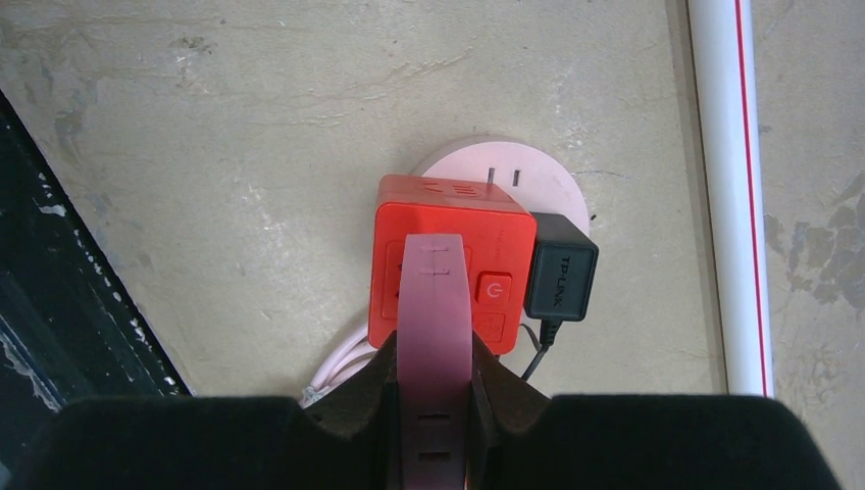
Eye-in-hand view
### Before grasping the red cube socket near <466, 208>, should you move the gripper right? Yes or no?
yes

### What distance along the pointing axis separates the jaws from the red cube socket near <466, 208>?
Approx. 1.5 in.

